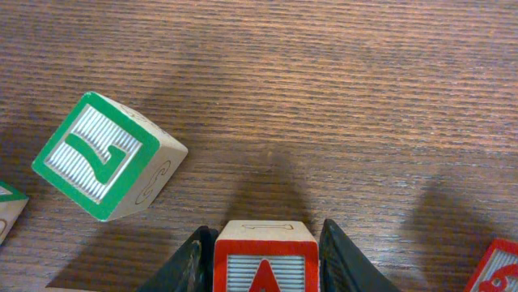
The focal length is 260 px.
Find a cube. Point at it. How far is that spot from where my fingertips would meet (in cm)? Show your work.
Where the fingertips would meet: pixel (256, 239), depth ~ 9.5 cm
Cube: pixel (110, 157), depth ~ 8.2 cm
Forward = object depth - fingertip depth = 8.2 - 9.5 = -1.3 cm
Right of the fingertips ~ -4.6 cm
Down from the fingertips ~ -3.0 cm
Total distance = sqrt(forward**2 + right**2 + down**2) = sqrt((-1.3)**2 + (-4.6)**2 + (-3.0)**2) = 5.6 cm
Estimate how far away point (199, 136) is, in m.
0.113
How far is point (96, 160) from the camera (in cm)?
8.2
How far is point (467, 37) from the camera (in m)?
0.114
